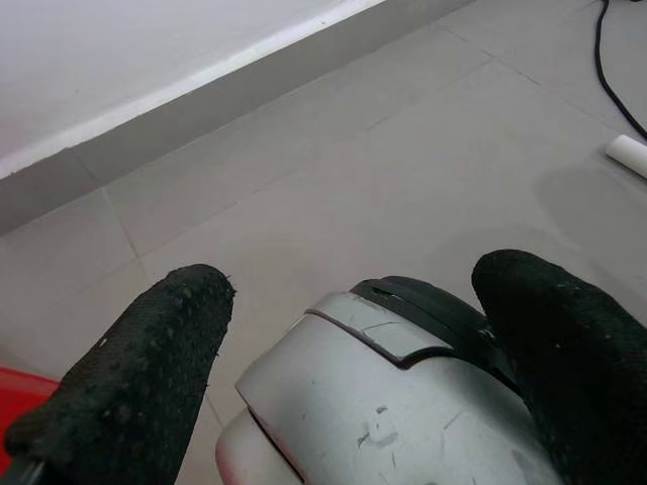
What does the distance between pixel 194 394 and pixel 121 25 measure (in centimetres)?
56.4

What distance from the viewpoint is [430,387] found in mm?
103

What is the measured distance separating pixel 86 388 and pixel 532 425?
0.090 m

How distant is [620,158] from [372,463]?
55.5 centimetres

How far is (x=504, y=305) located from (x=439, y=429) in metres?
0.033

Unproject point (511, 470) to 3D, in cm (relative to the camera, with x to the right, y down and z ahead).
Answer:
(3.8, 4.7, 8.4)

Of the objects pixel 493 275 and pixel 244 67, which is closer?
pixel 493 275

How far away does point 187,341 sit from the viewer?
0.074 meters

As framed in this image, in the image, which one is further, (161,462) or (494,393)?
(494,393)

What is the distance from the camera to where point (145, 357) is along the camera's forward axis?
63mm

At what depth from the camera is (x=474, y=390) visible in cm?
10.2

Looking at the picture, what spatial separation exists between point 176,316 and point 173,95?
1.991 ft

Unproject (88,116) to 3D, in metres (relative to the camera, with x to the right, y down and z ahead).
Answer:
(-0.329, -0.172, 0.566)

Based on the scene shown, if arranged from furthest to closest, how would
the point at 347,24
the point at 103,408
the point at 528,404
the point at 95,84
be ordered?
the point at 347,24 > the point at 95,84 > the point at 528,404 > the point at 103,408

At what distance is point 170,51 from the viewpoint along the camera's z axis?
557 mm

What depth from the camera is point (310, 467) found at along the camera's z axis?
96 millimetres

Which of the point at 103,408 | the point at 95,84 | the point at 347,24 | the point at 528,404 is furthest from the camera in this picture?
the point at 347,24

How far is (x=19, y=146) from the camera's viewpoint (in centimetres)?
55.4

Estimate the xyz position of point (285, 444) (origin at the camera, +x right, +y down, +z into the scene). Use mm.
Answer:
(-11, 52, 105)

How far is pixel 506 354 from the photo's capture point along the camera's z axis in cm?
8.9

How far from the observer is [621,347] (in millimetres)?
60

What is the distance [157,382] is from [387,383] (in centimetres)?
6.2

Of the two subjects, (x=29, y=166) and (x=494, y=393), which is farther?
(x=29, y=166)
